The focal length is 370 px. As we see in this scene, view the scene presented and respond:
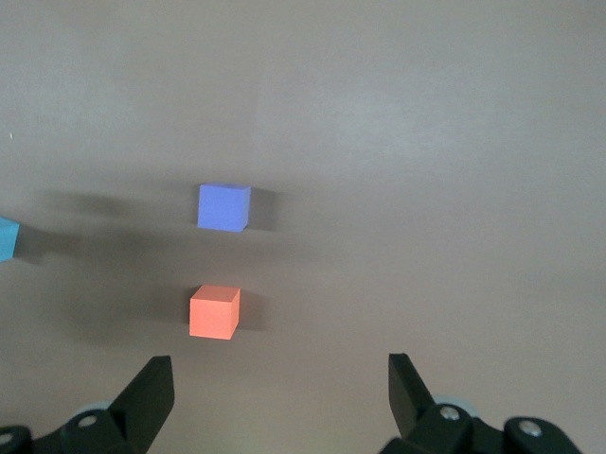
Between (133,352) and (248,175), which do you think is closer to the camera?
(248,175)

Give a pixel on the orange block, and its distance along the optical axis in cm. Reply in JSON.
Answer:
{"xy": [215, 310], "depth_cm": 53.9}

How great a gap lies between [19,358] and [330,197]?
0.618 metres

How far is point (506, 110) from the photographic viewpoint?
51.7cm

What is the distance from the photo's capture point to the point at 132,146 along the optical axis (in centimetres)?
55.3

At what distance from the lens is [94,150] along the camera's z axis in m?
0.557

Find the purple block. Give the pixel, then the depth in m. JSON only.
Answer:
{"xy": [224, 207], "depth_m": 0.503}

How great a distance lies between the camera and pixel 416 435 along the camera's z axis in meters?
0.096

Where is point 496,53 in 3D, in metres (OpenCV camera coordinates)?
(0.265, -0.243, 0.502)

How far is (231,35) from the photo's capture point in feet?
1.683

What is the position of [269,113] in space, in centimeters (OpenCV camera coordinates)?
(-5.2, -16.8, 53.3)

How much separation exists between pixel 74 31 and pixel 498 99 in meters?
0.614

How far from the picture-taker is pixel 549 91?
1.671ft

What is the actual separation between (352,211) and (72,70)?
0.464 metres

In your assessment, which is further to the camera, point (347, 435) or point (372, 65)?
point (347, 435)

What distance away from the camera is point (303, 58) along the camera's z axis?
51.5cm

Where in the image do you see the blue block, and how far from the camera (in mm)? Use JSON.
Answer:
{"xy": [8, 237], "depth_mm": 570}

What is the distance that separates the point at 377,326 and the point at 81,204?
513mm

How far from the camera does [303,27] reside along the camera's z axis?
19.95 inches
